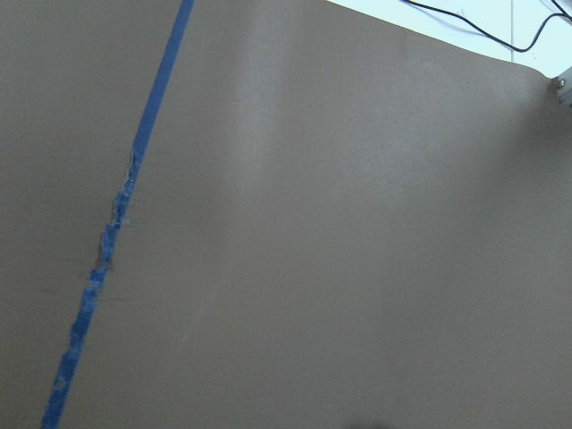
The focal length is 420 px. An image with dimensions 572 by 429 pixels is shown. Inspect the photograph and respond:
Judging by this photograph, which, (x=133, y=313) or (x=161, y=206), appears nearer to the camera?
(x=133, y=313)

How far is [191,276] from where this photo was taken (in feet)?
0.956

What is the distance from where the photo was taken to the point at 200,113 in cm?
33.0

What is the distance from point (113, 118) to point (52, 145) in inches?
1.82

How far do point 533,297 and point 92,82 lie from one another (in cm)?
39.5

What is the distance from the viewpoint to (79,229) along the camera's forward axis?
11.18 inches

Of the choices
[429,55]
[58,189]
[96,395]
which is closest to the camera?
[96,395]

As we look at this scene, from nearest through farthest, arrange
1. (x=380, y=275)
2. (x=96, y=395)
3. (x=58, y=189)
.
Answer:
(x=96, y=395), (x=58, y=189), (x=380, y=275)

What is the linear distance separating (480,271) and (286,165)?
0.601 ft

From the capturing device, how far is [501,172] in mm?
381

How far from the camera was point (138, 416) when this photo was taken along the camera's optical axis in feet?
0.851

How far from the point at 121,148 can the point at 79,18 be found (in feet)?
0.389

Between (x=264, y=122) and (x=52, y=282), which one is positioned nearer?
(x=52, y=282)

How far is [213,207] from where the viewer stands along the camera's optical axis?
309 millimetres

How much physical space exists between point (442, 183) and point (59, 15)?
0.343 meters

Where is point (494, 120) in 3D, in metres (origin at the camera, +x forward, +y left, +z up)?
(0.397, -0.199, 0.093)

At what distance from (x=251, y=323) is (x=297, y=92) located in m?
0.196

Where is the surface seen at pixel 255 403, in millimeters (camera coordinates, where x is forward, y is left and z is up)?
(277, 21, -124)

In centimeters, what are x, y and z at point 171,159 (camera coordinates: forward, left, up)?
(31.3, 8.7, 4.3)

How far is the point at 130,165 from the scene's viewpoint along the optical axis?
0.997ft

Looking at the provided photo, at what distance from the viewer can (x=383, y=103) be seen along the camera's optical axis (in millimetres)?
373

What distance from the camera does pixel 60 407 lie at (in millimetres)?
251
